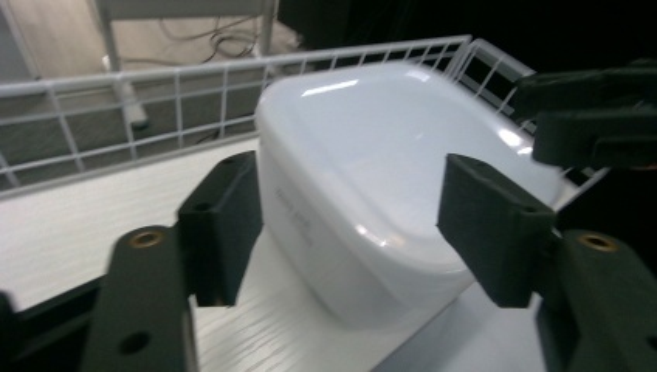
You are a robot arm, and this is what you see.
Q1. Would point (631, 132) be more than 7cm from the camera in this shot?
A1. Yes.

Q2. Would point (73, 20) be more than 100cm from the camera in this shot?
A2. Yes.

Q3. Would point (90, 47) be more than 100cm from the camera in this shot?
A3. Yes.

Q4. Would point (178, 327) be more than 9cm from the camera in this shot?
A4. No.

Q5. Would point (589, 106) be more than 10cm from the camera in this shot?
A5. Yes.

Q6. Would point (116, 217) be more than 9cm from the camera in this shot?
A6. Yes.

